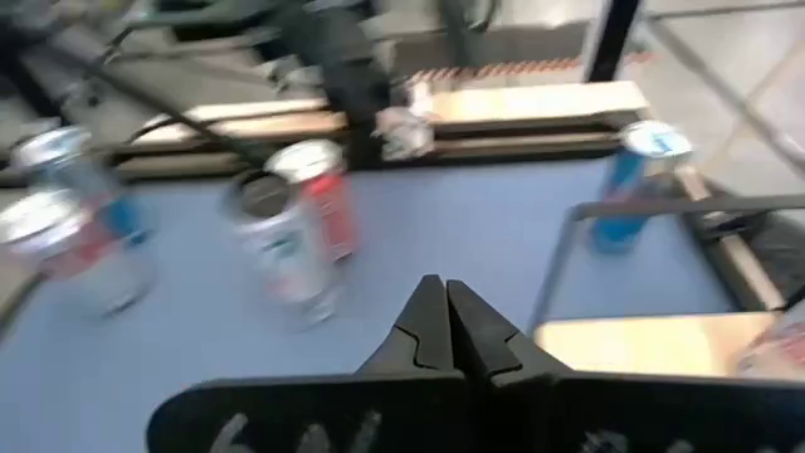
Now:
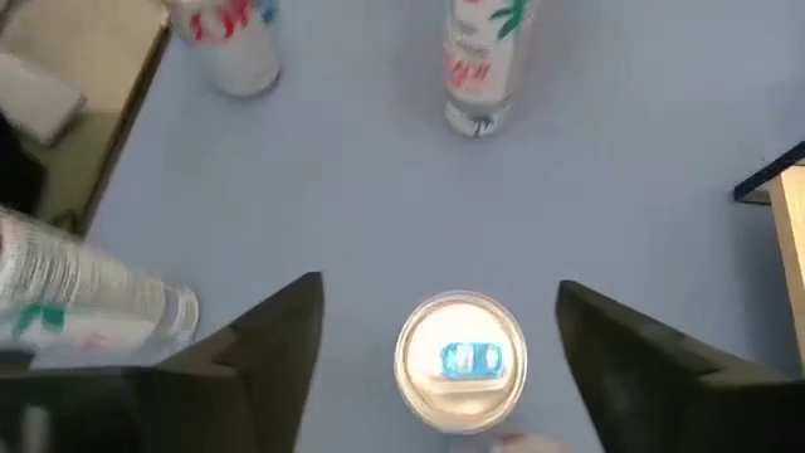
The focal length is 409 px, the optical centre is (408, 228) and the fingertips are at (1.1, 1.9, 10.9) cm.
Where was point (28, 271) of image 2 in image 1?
out of view
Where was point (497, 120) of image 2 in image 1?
[327, 307]
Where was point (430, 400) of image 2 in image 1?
out of view
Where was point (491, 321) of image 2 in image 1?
out of view
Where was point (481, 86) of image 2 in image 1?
[288, 291]
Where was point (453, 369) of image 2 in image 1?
out of view
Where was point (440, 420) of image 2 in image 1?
out of view
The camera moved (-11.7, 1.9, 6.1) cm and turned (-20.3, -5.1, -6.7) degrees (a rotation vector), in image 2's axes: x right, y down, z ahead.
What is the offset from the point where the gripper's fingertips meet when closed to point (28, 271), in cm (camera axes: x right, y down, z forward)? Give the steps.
In image 1: out of view, so can't triangulate
Estimated depth ≈ 17.9 cm
Right of the camera ≈ -16.9 cm
Down from the camera ≈ 1.9 cm
Offset = (right, down, depth) − fingertips = (-16.9, 1.9, 17.9) − (1.1, 1.9, 10.9) = (-18.0, 0.0, 7.0) cm
Between the fingers? no
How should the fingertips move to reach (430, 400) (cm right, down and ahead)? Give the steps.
In image 1: out of view, so can't triangulate
Estimated depth ≈ 14.9 cm
Right of the camera = (x − centre x) × depth / focal length = (430 − 408) × 14.9 / 409 = 0.8 cm
Down from the camera = (y − centre y) × depth / focal length = (400 − 228) × 14.9 / 409 = 6.3 cm
Offset = (right, down, depth) − fingertips = (0.8, 6.3, 14.9) − (1.1, 1.9, 10.9) = (-0.3, 4.4, 4.0) cm
Between the fingers? no
